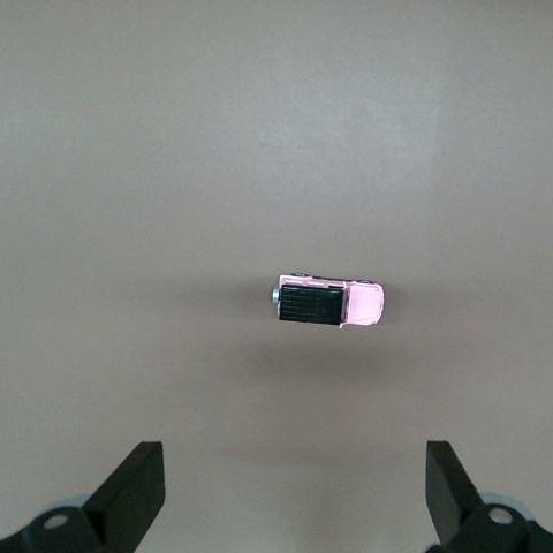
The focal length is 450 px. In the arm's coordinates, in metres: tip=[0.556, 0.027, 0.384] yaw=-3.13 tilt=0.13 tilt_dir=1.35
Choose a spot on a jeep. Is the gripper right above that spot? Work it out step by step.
Jeep: pixel (328, 304)
Going straight down, the gripper lands at: (325, 264)
Gap right in the picture ≈ 0.006 m
Gap up in the picture ≈ -0.025 m
Picture right, in the arm's axes = (cos(yaw), sin(yaw)) = (cos(-3.13), sin(-3.13)) = (-1.000, -0.012)
Picture up, in the arm's axes = (-sin(yaw), cos(yaw)) = (0.012, -1.000)
Move = gap right · picture right + gap up · picture up = 0.006 · (-1.000, -0.012) + (-0.025) · (0.012, -1.000) = (-0.006, 0.025) m
New position = tip + move = (0.556, 0.027) + (-0.006, 0.025) = (0.550, 0.052) m
Distance to move = √((-0.006)² + 0.025²) = 0.026 m
Lined up (within 0.02 m)? 0.026 ≥ 0.02, so no
